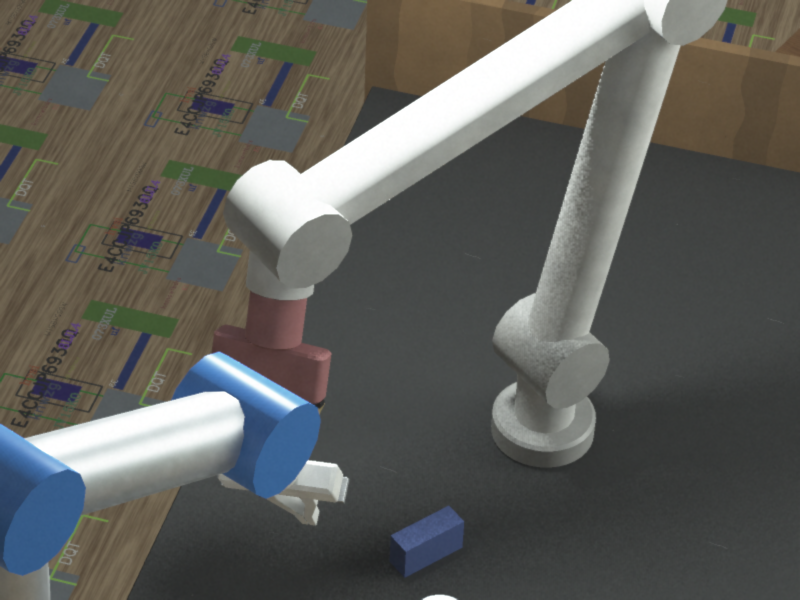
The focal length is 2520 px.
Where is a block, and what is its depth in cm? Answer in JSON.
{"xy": [426, 541], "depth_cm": 279.3}
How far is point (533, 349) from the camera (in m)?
2.85
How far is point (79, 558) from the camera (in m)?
3.80
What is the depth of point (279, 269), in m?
2.54
